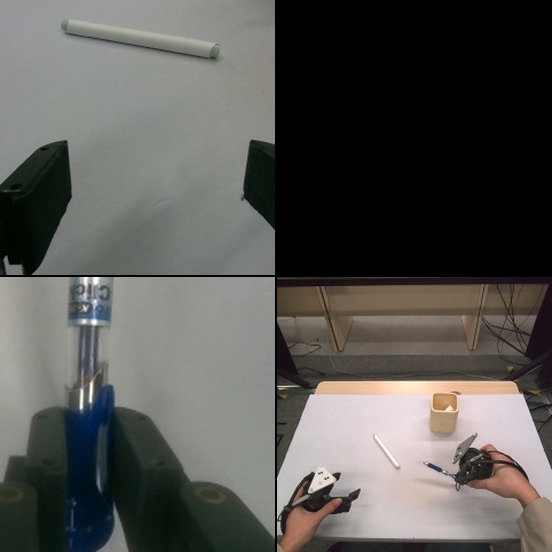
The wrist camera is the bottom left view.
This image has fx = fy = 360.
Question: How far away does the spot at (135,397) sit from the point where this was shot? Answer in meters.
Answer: 0.147 m

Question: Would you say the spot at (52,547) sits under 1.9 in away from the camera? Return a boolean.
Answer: false

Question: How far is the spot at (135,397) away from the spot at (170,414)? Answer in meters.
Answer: 0.015 m

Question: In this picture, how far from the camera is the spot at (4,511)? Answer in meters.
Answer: 0.060 m

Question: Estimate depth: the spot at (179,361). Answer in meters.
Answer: 0.153 m

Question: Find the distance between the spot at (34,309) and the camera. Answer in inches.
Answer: 5.5 in

